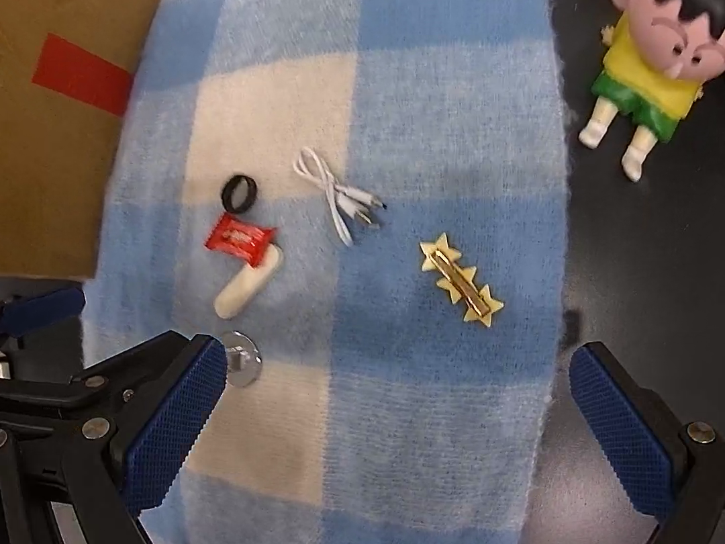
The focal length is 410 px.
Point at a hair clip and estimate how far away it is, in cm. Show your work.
Location: (460, 281)
Endpoints: (426, 242), (492, 321)
Size in pixels = √((492 - 426)² + (321 - 242)²) = 103 px
True size ≈ 5.8 cm
Depth = focal length · true size / size in pixels = 410 · 5.8 / 103 = 23.1 cm
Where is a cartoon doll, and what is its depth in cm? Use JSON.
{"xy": [660, 57], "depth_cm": 16.2}
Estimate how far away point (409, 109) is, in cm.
24.8
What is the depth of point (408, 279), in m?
0.235
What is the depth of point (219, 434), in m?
0.251
